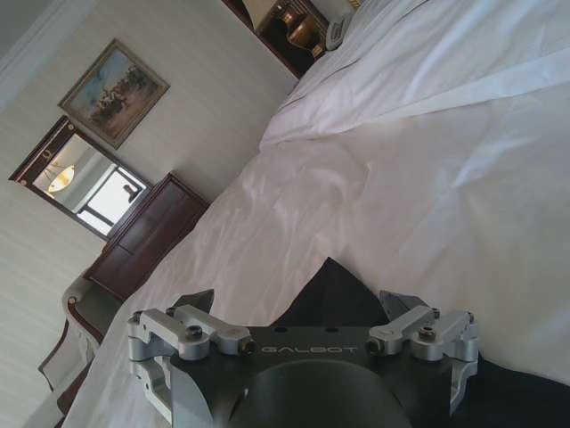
Give me the range from the camera to the spot at (90,244). 3.25 m
how far away is the spot at (215,141) from the camera in this shot 3.41 m
In this picture, how far from the camera is the spot at (115,188)? 3.24 m
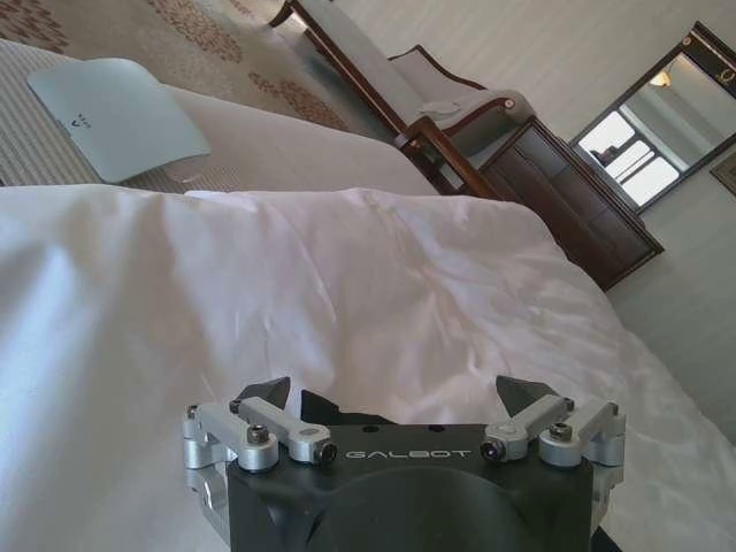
Give me the range from the camera to the spot at (653,332). 3.09 m
how far away is the spot at (168,435) from the camera in this shot 0.22 m
In this picture, how far from the camera is the spot at (666,18)? 2.79 m
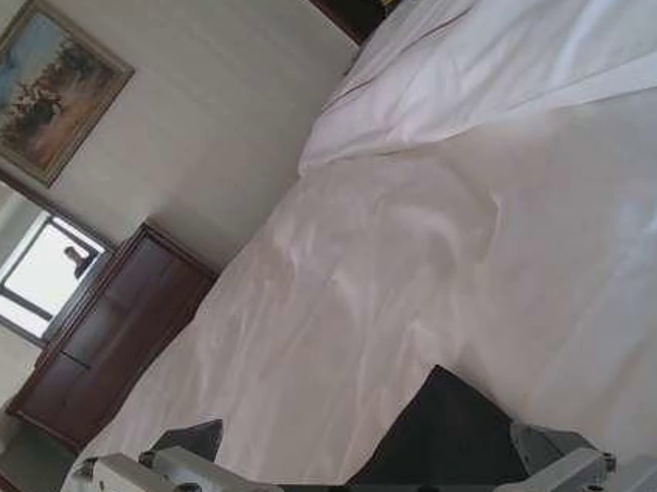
Give me the range from the camera to the spot at (30,187). 3.23 m
how far away is the spot at (403,452) from the camera in this shot 0.44 m
In this picture, how far from the camera is the spot at (302,131)? 3.55 m
